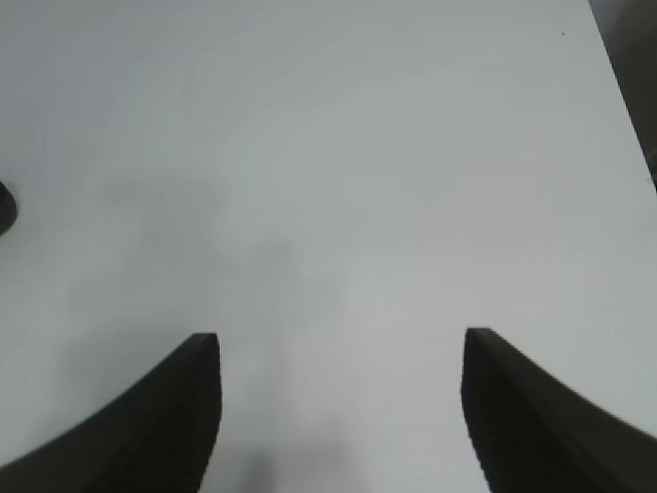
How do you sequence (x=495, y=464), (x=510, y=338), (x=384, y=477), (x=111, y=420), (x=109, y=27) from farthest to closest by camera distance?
(x=109, y=27), (x=510, y=338), (x=384, y=477), (x=495, y=464), (x=111, y=420)

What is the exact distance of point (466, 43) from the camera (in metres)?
0.523

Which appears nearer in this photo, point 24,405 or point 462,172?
point 24,405

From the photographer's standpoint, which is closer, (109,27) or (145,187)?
(145,187)

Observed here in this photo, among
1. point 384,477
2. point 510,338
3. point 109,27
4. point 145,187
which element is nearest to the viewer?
point 384,477

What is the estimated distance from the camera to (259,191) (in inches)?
16.90

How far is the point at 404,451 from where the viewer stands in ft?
1.064

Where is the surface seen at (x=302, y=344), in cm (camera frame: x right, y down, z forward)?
(-1.9, 8.1, 36.1)

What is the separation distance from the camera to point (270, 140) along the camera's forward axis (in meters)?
0.459

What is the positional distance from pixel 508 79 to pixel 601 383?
0.288 metres

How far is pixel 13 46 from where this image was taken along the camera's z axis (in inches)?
20.66

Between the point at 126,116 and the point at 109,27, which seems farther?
the point at 109,27

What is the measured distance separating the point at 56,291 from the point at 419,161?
304 millimetres

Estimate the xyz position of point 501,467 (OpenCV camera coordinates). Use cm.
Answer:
(3.3, 4.5, 9.8)

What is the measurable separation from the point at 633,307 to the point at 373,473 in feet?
0.724

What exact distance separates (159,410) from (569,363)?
336mm

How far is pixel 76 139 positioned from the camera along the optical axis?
0.460 m

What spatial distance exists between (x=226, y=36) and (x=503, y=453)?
51.6 centimetres

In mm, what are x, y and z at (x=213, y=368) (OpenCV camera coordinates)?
(-25, 30, 111)

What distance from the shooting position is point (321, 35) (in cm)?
53.2

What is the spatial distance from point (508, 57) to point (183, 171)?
33.3cm

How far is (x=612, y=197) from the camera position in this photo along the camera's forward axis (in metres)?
0.423

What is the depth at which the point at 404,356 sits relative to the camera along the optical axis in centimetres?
35.5
